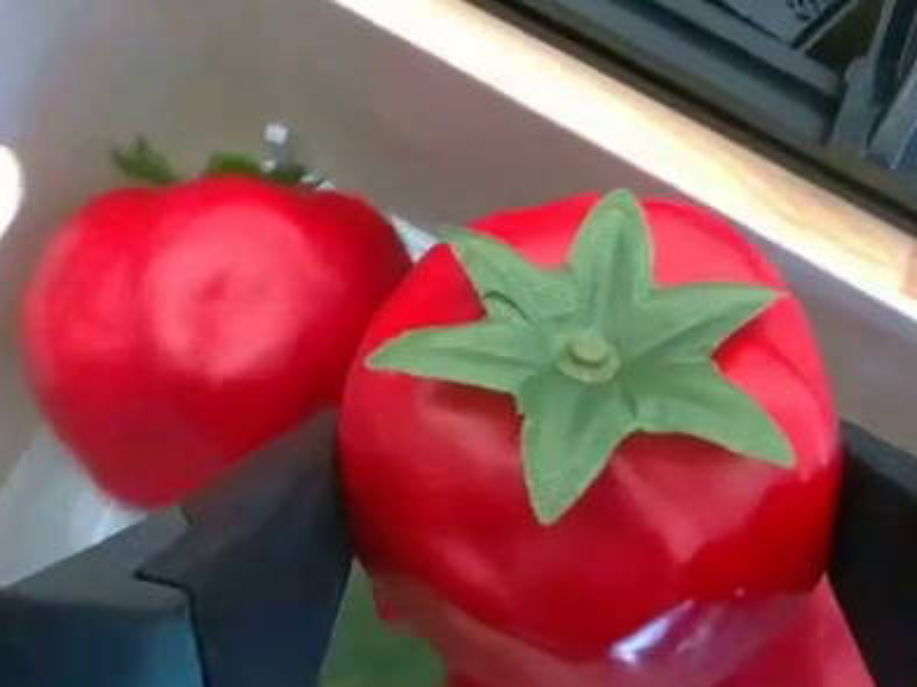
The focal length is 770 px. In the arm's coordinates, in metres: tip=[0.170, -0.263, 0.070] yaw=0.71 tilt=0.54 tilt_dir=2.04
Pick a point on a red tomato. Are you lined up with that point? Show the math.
Red tomato: pixel (580, 472)
Spot straight below the gripper: (602, 443)
Gap right in the picture ≈ -0.010 m
Gap up in the picture ≈ -0.003 m
Picture right, in the arm's axes = (cos(yaw), sin(yaw)) = (cos(0.71), sin(0.71)) = (0.758, 0.652)
Picture up, in the arm's axes = (-sin(yaw), cos(yaw)) = (-0.652, 0.758)
Move = gap right × picture right + gap up × picture up = -0.010 × (0.758, 0.652) + (-0.003) × (-0.652, 0.758) = (-0.006, -0.009) m
Target = tip + move = (0.170, -0.263) + (-0.006, -0.009) = (0.164, -0.272) m
Distance to move = √((-0.006)² + (-0.009)²) = 0.011 m
Lined up (within 0.02 m)? 0.011 < 0.02, so yes
